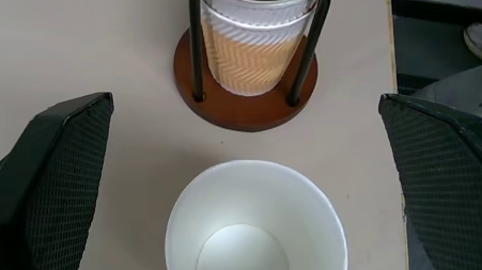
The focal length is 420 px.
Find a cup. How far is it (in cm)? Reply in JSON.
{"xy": [257, 249], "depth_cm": 25.3}
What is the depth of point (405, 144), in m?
0.09
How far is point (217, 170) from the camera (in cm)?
19.3
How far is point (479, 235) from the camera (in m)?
0.07
